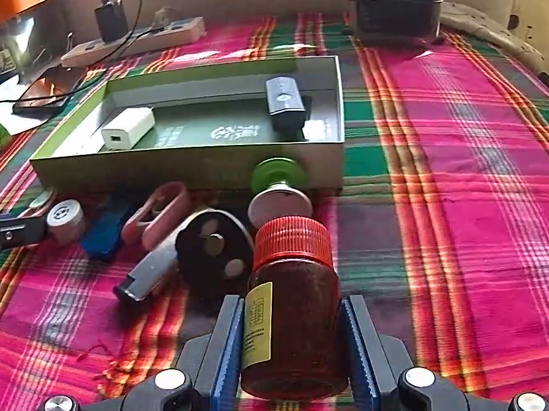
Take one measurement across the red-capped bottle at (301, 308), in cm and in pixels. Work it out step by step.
Real size ~ 2.7 cm
Opposite edges: (245, 308), (337, 308)
Size in pixels = 337 - 245 = 92 px
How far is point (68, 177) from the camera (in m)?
0.25
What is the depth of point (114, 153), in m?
0.23
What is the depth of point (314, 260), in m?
0.12
